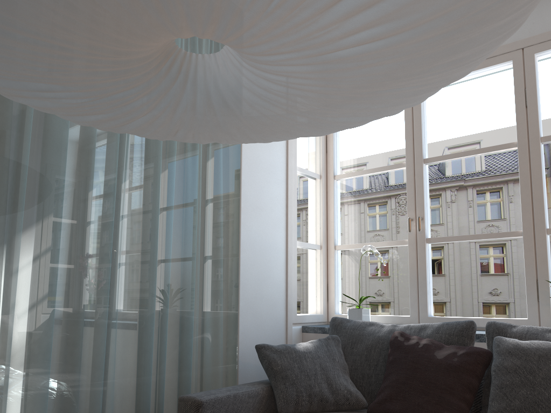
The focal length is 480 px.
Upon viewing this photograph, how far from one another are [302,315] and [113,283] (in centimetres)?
146

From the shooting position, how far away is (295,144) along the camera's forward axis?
3.36 m

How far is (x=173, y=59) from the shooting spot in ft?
3.63

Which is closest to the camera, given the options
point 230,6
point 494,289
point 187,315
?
point 230,6

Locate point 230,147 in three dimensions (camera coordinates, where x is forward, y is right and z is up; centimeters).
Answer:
(284, -26, 34)

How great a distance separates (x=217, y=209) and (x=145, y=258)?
56 cm

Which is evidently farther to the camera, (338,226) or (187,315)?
(338,226)

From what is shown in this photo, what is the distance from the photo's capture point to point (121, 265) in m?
2.16

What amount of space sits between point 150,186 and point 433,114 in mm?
28881

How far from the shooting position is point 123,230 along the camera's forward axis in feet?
7.21

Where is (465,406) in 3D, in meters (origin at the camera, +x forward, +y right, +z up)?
(1.96, 0.80, -0.85)

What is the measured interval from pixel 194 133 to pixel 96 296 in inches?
40.6

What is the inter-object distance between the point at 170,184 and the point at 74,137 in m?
0.53

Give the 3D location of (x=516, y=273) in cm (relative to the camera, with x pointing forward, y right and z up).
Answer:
(5314, 2708, -757)

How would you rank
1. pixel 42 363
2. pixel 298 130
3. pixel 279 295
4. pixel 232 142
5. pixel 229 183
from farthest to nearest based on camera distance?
pixel 279 295 → pixel 229 183 → pixel 42 363 → pixel 232 142 → pixel 298 130

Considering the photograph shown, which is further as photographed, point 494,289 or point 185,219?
point 494,289

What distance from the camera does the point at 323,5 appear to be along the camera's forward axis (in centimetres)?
80

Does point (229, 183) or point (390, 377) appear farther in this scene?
point (229, 183)

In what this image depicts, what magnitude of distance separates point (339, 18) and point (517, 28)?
48cm

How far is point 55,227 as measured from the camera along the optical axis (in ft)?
6.39

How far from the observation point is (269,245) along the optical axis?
3011 millimetres

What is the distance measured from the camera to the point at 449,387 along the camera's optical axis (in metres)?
2.01

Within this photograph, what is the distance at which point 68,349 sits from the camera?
1914 mm
